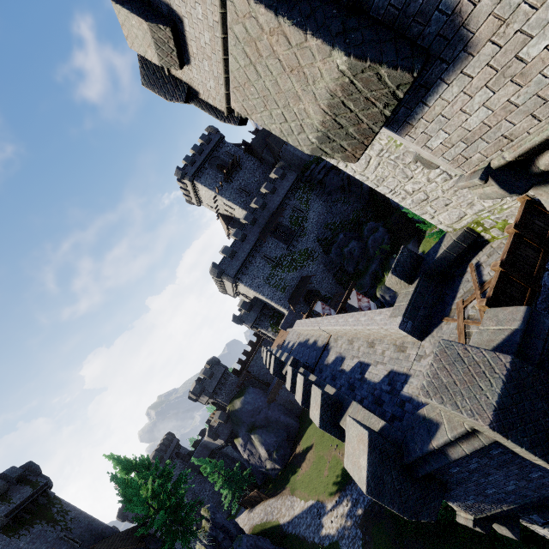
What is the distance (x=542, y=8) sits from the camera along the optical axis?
1.89 m

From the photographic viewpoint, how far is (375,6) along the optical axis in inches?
92.4

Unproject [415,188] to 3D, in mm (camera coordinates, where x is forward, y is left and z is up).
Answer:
(9102, -4679, 2858)

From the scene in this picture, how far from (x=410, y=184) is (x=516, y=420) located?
23.1 feet

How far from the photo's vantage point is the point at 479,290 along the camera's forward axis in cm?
868

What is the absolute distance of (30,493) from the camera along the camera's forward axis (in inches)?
1064

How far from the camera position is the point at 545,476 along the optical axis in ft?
18.6

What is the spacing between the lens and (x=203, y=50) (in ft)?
26.7

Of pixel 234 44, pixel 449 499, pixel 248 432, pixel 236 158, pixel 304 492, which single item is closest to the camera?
pixel 234 44

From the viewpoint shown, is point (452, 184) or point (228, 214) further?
point (228, 214)

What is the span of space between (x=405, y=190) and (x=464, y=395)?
678 cm

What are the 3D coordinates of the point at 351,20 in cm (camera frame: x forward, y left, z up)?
(237, -66, 220)

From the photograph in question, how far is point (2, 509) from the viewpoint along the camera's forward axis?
79.7 ft

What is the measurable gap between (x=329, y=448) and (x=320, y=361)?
19.1 m

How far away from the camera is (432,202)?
9273 mm

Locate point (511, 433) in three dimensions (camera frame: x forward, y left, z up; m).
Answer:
(4.61, -3.98, -2.67)

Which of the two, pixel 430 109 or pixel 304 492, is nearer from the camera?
pixel 430 109

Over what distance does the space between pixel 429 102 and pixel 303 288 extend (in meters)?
37.6

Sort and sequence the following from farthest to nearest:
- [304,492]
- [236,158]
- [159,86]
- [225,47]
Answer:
[236,158] → [304,492] → [159,86] → [225,47]

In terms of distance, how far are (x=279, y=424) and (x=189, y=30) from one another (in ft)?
152

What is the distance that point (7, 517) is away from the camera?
24078mm

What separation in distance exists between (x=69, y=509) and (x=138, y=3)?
138 ft

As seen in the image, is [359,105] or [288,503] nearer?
[359,105]
